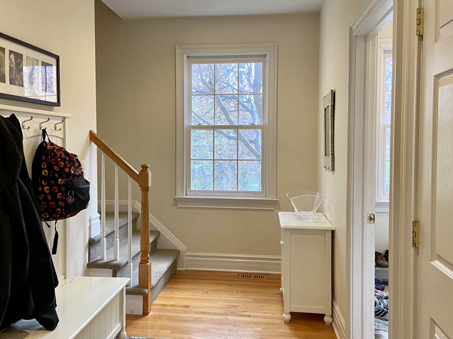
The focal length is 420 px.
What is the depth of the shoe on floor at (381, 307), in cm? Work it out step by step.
Edges: (381, 298), (381, 318)
Actual size ≈ 14.7 cm
Size in pixels = 318 - 298 = 20 px
Distance = focal length × actual size / size in pixels = 420 × 14.7 / 20 = 308.7 cm
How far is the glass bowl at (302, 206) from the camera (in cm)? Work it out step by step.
Edges: (285, 196), (323, 196)
Actual size ≈ 33.0 cm
Size in pixels = 323 - 285 = 38 px
Distance = focal length × actual size / size in pixels = 420 × 33.0 / 38 = 364.7 cm
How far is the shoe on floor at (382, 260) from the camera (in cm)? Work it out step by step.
Edges: (381, 252), (381, 267)
Actual size ≈ 14.0 cm
Size in pixels = 267 - 252 = 15 px
Distance = focal length × actual size / size in pixels = 420 × 14.0 / 15 = 392.0 cm
